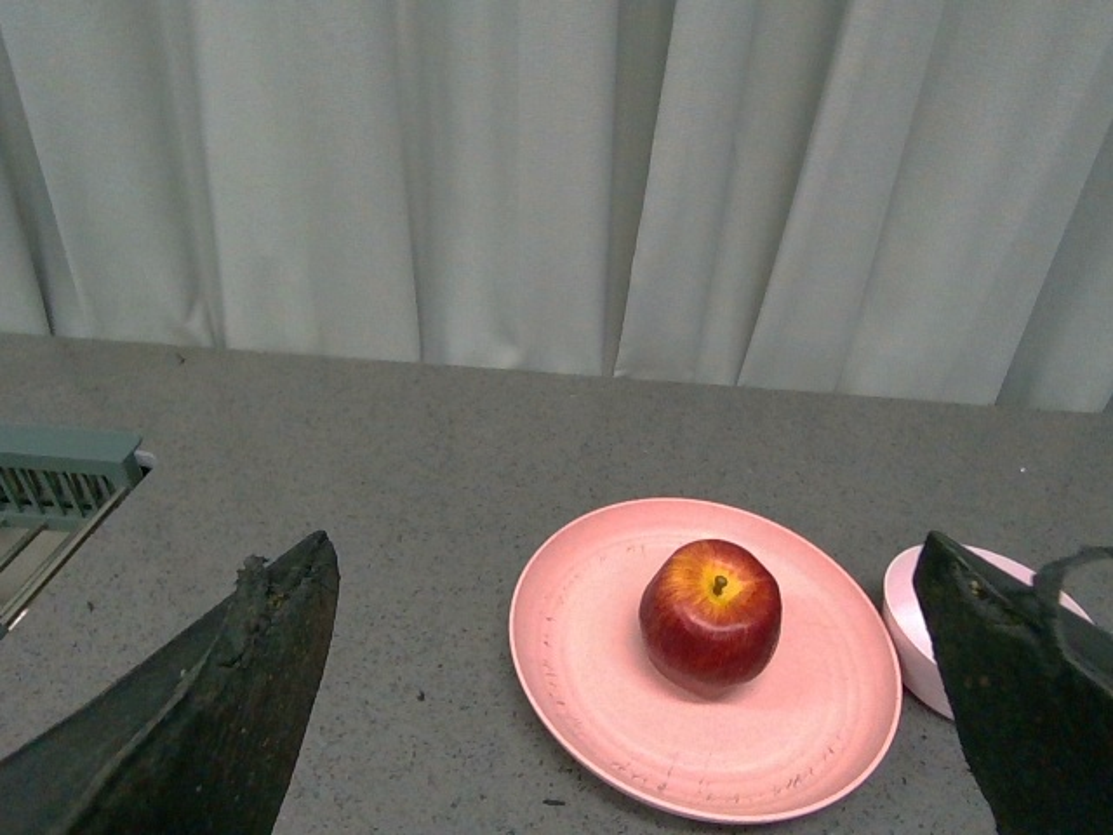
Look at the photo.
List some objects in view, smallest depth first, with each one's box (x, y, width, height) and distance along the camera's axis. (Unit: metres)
- red apple: [638, 539, 145, 157], 0.369 m
- pink plate: [510, 498, 391, 325], 0.380 m
- gray dish rack: [0, 424, 153, 213], 0.593 m
- white curtain: [0, 0, 1113, 411], 0.601 m

